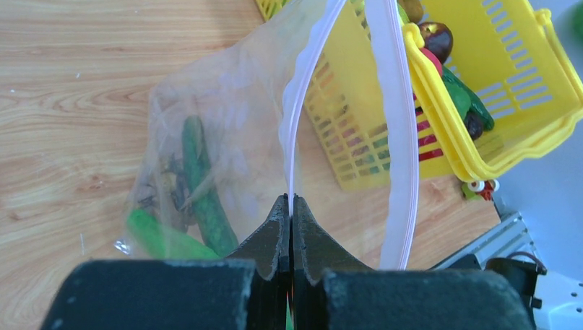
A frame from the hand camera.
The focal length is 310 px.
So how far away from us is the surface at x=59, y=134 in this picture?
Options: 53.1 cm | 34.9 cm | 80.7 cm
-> 34.9 cm
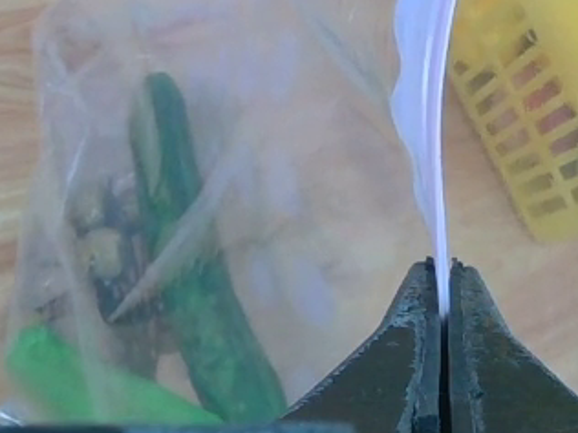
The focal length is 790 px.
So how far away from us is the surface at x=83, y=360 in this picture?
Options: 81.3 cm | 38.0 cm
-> 38.0 cm
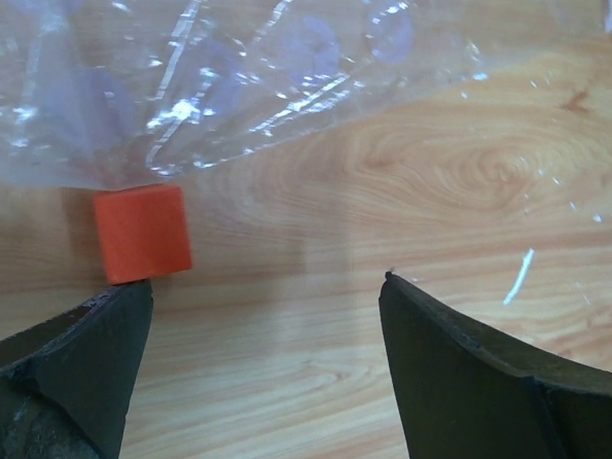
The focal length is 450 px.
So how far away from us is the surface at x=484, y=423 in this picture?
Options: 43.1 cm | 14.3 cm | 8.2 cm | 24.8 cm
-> 8.2 cm
